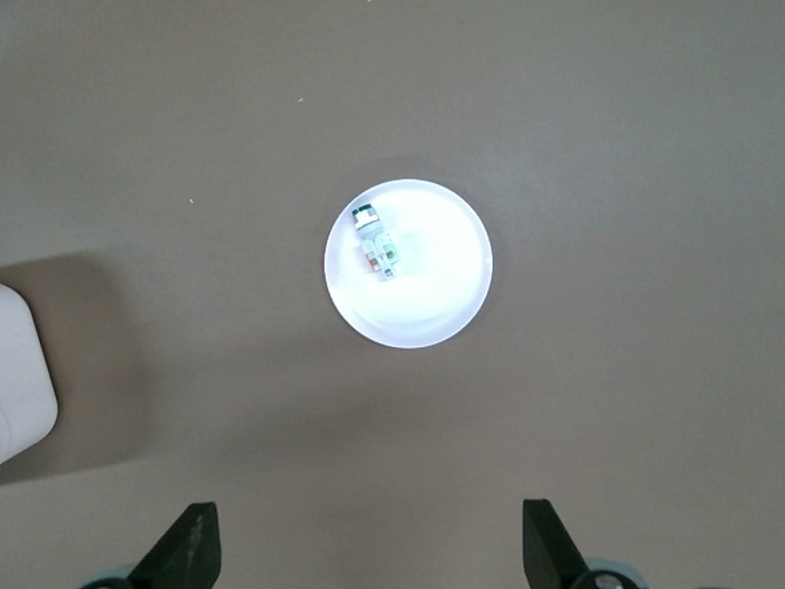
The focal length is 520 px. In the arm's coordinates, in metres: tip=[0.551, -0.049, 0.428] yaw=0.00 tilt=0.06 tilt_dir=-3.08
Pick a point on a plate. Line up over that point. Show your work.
Plate: at (418, 307)
Where the gripper would land: (415, 330)
Gap right in the image ≈ 0.004 m
Gap up in the image ≈ 0.025 m
Image right, in the arm's axes = (cos(yaw), sin(yaw)) = (cos(0.00), sin(0.00)) = (1.000, 0.000)
Image up, in the arm's axes = (-sin(yaw), cos(yaw)) = (0.000, 1.000)
Move = gap right × image right + gap up × image up = 0.004 × (1.000, 0.000) + 0.025 × (0.000, 1.000) = (0.004, 0.025) m
Target = tip + move = (0.551, -0.049) + (0.004, 0.025) = (0.555, -0.024) m
Distance to move = √(0.004² + 0.025²) = 0.025 m
Lined up already (within 0.02 m)? 0.025 ≥ 0.02, so no
